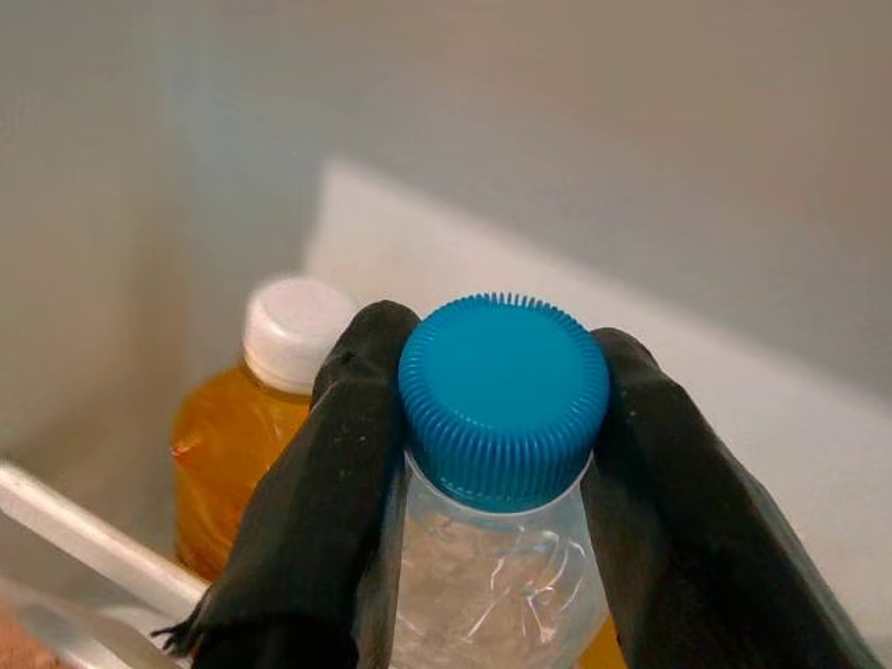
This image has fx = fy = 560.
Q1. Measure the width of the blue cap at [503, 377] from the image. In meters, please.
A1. roughly 0.027 m

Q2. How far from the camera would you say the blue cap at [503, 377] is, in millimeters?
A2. I'd estimate 76 mm.

